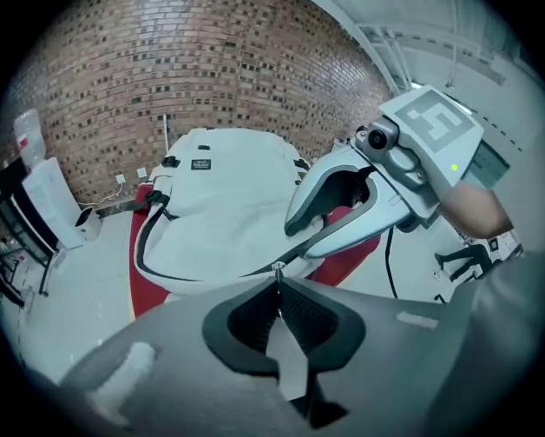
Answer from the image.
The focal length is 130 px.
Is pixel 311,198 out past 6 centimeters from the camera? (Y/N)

Y

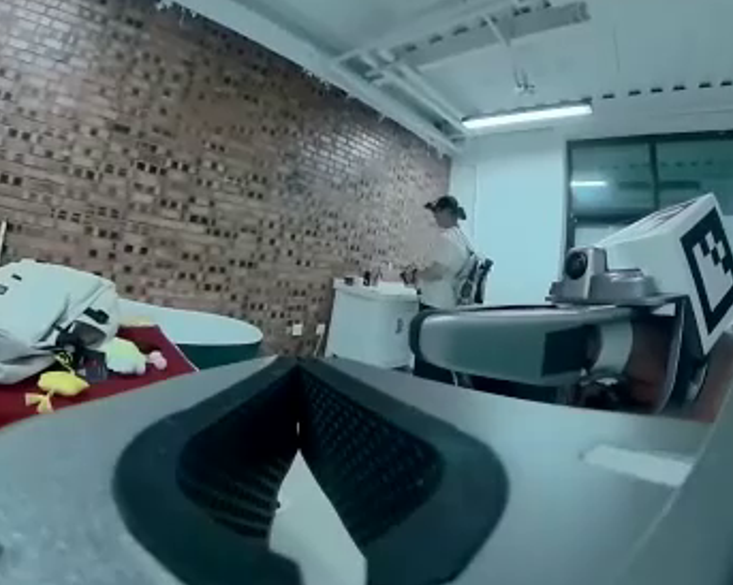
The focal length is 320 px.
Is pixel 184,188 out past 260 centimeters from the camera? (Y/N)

N

